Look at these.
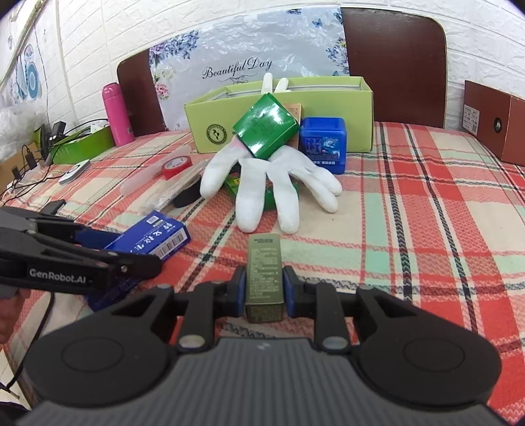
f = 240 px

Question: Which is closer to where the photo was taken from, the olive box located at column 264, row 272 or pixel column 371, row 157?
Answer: The olive box located at column 264, row 272 sits closer.

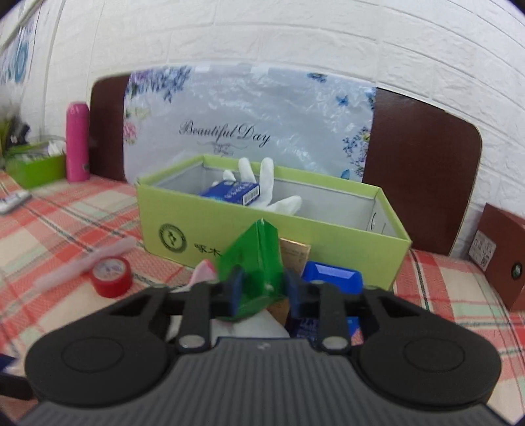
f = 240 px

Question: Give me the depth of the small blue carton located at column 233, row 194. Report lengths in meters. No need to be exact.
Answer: 0.29 metres.

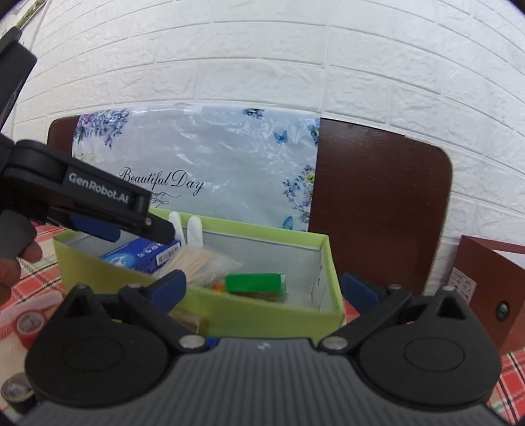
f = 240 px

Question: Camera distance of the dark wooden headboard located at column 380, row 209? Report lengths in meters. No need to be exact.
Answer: Maybe 0.31 metres.

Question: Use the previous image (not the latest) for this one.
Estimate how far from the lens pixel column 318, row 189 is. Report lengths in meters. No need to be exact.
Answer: Close to 0.35 metres.

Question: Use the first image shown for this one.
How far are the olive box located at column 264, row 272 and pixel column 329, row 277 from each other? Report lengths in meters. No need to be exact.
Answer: 0.06 metres

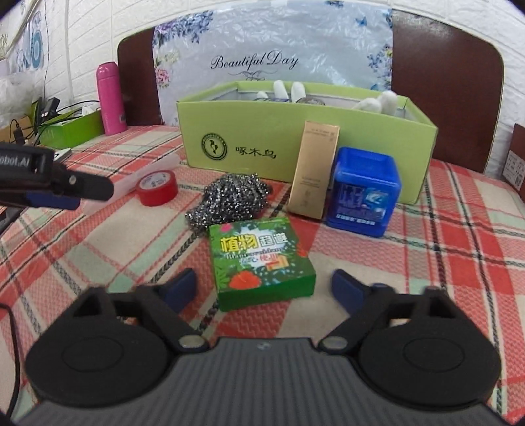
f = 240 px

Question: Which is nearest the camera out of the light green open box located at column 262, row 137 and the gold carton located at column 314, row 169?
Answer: The gold carton, it seems.

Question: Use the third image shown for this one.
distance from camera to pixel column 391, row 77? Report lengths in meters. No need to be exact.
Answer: 0.29 metres, roughly.

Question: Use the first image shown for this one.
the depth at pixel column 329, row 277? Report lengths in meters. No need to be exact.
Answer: It's about 0.16 metres away.

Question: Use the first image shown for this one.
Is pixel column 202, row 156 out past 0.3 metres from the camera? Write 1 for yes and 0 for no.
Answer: 1

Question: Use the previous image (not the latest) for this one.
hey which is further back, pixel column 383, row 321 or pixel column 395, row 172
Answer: Pixel column 395, row 172, by depth.

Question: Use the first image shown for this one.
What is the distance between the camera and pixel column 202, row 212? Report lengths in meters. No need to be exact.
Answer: Estimated at 0.25 metres.

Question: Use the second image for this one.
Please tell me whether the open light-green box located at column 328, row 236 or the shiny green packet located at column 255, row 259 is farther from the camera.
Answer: The open light-green box is farther.

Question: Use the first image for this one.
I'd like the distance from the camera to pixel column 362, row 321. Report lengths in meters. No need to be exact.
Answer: It's about 0.08 metres away.

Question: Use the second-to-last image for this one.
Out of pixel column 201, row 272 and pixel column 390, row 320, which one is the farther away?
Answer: Pixel column 201, row 272 is farther.

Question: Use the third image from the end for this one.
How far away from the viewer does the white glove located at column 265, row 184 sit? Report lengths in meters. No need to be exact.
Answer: 0.33 metres or so.

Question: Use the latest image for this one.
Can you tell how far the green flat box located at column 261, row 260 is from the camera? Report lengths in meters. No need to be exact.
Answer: That's 0.15 metres.

